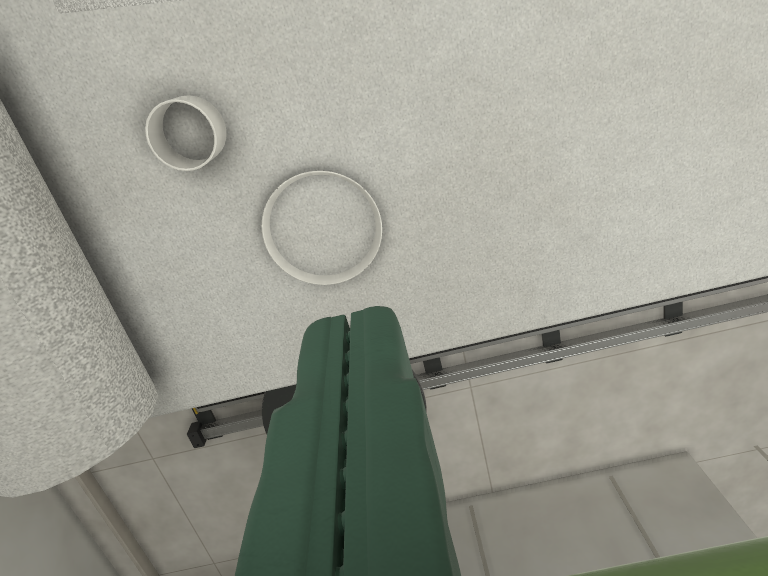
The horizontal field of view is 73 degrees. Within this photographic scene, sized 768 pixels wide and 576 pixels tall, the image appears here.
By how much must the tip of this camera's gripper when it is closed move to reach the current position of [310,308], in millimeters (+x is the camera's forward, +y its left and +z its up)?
(700, 114, -26)

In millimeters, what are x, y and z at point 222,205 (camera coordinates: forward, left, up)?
(766, 240, 123)

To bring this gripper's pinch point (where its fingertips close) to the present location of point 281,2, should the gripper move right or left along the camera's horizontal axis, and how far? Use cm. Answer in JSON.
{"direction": "left", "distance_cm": 12.4}

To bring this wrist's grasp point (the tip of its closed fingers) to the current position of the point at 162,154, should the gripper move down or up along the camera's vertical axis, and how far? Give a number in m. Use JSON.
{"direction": "up", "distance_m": 0.186}

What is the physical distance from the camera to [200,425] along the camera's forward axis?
182.1 centimetres

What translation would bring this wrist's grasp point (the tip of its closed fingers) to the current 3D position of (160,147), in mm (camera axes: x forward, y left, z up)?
(549, 294, 197)

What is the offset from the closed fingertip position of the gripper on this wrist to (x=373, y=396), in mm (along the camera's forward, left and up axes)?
(-55, -5, -12)

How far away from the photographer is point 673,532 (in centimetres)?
173.7

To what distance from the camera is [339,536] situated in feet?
0.232

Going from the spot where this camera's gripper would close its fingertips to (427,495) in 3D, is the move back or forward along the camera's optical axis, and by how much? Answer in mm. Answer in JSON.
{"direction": "back", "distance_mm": 76}

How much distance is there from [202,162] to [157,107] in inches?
3.45

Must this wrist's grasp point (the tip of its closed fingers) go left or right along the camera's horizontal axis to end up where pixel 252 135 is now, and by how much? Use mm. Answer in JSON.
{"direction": "left", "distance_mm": 178}

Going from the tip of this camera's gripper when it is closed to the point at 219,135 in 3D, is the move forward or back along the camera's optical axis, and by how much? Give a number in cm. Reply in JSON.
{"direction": "forward", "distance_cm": 53.8}

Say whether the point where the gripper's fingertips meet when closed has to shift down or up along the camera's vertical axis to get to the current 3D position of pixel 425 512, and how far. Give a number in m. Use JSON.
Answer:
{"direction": "down", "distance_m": 0.022}

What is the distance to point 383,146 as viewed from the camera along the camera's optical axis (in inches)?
29.12

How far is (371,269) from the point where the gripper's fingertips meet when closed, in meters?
0.677

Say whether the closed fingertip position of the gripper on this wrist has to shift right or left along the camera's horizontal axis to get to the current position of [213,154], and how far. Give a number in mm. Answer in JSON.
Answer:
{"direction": "left", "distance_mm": 218}

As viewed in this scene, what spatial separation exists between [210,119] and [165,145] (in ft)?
0.314

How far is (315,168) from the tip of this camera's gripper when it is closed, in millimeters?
636

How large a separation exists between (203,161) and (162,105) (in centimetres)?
8.8
